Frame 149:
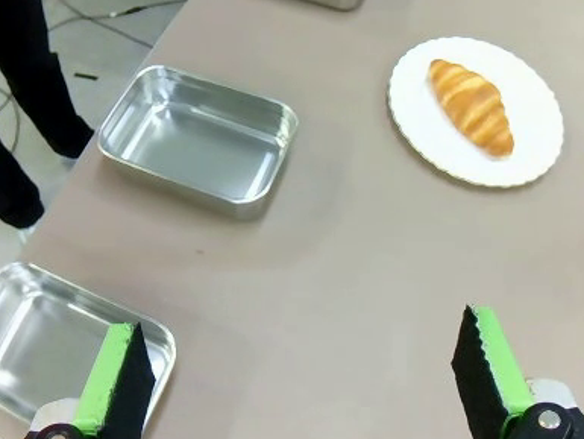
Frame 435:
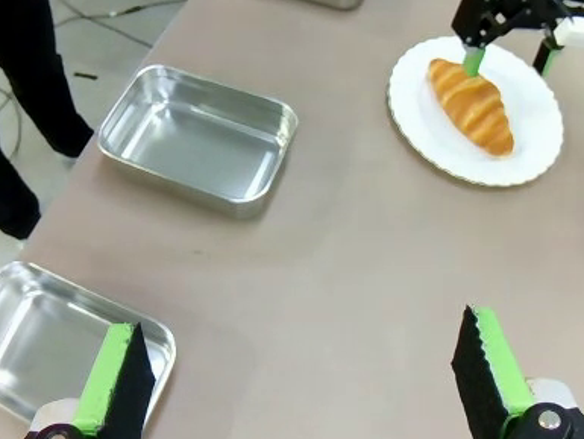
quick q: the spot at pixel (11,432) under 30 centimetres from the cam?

no

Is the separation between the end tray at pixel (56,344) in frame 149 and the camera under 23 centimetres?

no

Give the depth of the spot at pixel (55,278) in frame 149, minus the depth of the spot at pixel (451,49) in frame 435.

-21.5 centimetres

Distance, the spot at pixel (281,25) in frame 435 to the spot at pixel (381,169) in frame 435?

approximately 24.3 centimetres

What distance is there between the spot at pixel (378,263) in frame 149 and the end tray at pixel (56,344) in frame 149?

approximately 32.0 centimetres

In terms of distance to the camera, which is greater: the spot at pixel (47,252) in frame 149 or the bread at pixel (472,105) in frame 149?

the bread at pixel (472,105) in frame 149

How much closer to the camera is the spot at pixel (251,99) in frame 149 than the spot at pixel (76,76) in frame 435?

119.2 centimetres

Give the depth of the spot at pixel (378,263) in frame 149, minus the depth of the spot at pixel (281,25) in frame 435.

-14.0 centimetres

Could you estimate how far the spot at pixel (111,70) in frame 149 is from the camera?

approximately 177.2 centimetres

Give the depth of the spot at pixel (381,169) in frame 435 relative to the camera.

approximately 59.4 centimetres

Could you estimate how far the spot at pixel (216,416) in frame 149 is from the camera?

approximately 46.6 centimetres

